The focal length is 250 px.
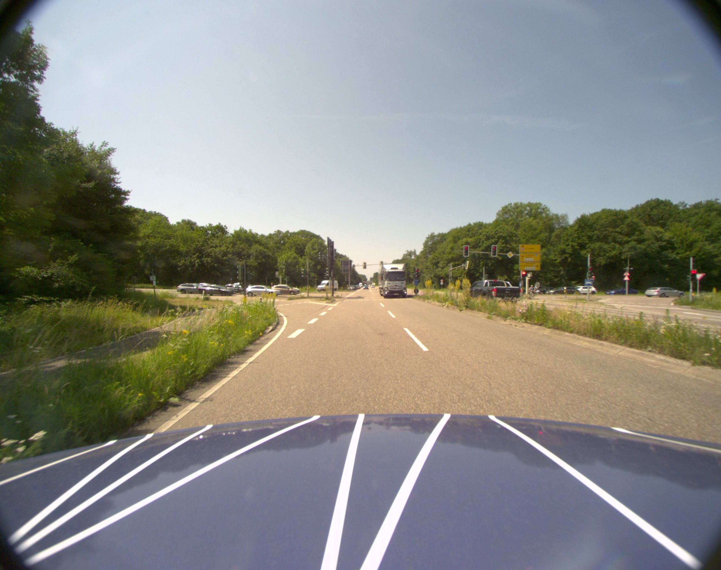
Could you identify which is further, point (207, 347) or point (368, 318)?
point (368, 318)

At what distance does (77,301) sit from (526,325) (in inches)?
751

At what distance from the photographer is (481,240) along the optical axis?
199 feet

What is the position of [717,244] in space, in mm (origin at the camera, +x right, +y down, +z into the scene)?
(75399, -9105, 53644)

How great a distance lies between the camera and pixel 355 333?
863cm

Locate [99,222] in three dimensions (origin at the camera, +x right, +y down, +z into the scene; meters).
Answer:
(-16.08, -4.01, 15.51)

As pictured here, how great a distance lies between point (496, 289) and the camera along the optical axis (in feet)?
50.7

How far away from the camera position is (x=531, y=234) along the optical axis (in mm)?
57062

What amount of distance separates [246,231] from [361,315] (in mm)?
64893

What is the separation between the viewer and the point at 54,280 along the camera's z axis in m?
11.4

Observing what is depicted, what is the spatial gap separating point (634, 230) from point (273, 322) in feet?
251

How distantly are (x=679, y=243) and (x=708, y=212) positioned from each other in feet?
90.5

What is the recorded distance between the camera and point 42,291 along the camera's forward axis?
36.5 ft

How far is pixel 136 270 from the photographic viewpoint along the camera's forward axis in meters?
18.5

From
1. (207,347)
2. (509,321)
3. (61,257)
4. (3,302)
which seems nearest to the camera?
(207,347)

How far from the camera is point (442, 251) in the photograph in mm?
76330

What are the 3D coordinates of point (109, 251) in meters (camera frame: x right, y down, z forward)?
(-15.12, -2.15, 15.15)

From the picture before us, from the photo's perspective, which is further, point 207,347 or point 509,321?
point 509,321

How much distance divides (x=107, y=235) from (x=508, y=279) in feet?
220

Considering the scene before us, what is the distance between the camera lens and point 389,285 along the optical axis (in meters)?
27.4

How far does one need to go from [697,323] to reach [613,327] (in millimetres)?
11907

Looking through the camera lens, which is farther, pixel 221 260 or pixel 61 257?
pixel 221 260

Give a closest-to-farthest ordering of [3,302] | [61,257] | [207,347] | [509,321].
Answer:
[207,347]
[509,321]
[3,302]
[61,257]
